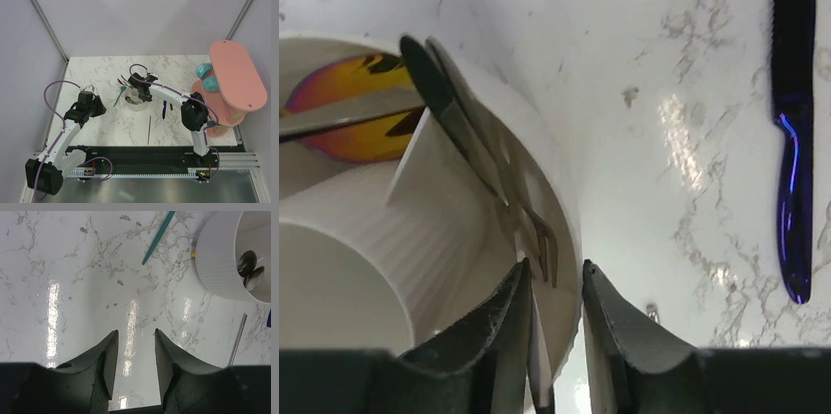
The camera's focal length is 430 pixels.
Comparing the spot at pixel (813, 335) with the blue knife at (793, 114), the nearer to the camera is the blue knife at (793, 114).
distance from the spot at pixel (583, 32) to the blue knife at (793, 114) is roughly 4 inches
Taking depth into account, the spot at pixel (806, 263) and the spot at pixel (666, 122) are 4 inches apart.
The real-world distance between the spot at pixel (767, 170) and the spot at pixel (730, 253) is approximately 2 inches.
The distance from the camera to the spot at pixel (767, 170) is 8 inches.
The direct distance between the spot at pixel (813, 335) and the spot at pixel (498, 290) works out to 8 inches.
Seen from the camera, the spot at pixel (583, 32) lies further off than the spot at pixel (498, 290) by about 3 inches.
